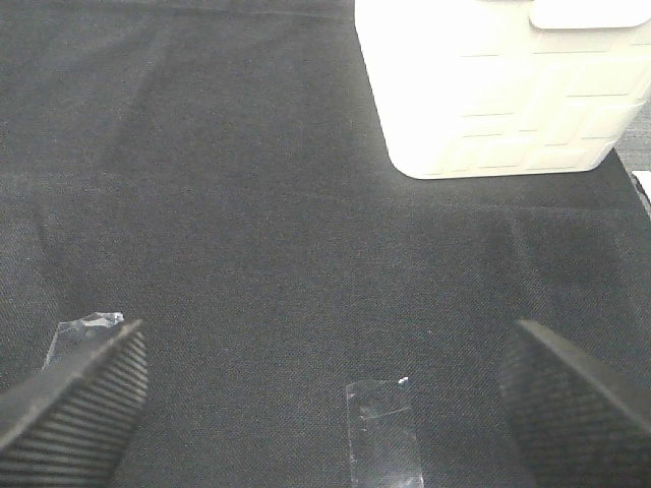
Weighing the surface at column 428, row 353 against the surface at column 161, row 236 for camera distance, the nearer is the surface at column 428, row 353.
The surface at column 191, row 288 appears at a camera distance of 15 in.
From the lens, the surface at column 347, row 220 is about 17 in away.
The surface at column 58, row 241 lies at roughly 16 in from the camera.
